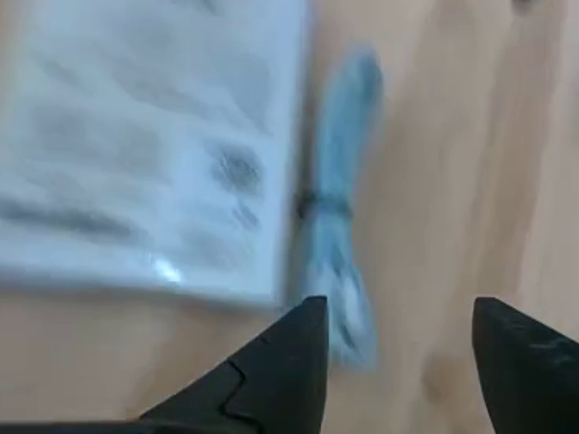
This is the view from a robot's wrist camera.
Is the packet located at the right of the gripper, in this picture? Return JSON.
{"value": false}

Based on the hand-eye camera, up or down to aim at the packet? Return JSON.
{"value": "up"}

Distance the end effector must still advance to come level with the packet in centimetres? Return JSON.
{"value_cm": 5.3}

